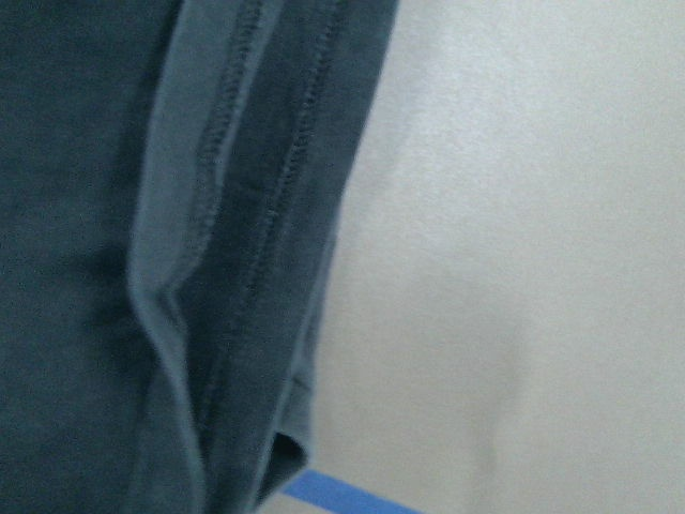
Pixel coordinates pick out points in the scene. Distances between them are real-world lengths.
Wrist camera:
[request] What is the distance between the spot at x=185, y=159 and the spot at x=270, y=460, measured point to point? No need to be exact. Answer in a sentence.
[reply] The distance from the spot at x=185, y=159 to the spot at x=270, y=460 is 92 millimeters.
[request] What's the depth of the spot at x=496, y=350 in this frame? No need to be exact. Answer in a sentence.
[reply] The z-distance from the camera to the spot at x=496, y=350 is 175 millimeters.
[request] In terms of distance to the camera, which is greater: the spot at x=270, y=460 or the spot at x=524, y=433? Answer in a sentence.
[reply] Comparing how far the spot at x=270, y=460 and the spot at x=524, y=433 are from the camera, the farther is the spot at x=524, y=433.
